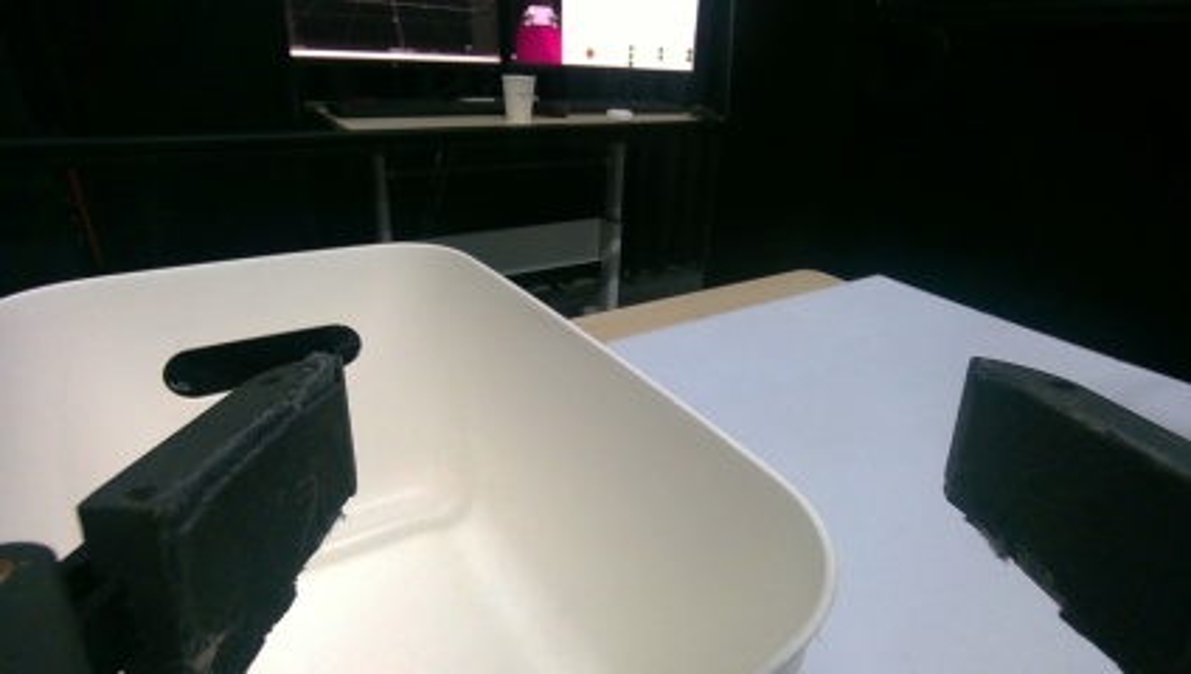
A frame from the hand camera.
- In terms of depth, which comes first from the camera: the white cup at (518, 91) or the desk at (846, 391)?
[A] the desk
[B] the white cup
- A
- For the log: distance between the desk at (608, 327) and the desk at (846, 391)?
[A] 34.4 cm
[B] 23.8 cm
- B
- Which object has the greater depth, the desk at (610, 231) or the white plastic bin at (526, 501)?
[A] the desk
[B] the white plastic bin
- A
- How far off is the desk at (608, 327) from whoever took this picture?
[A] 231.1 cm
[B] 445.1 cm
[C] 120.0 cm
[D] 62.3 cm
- D
